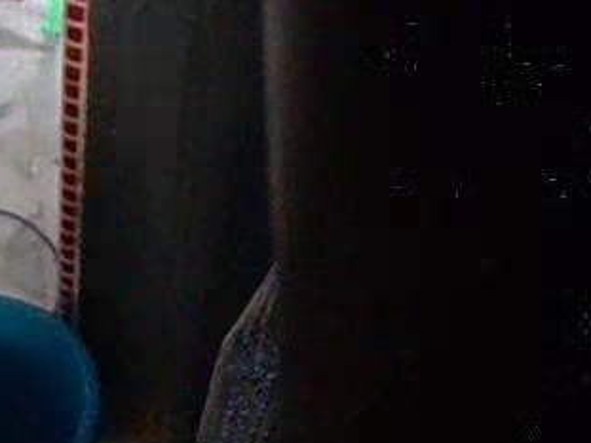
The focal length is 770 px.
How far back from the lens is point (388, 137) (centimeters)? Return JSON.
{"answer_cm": 7.3}
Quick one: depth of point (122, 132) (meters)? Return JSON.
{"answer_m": 0.699}
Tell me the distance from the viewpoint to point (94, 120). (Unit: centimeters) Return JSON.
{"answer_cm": 68.5}
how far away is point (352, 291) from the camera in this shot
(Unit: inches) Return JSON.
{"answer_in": 3.0}
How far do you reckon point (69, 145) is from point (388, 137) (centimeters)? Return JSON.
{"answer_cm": 68.1}
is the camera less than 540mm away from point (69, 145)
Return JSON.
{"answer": false}
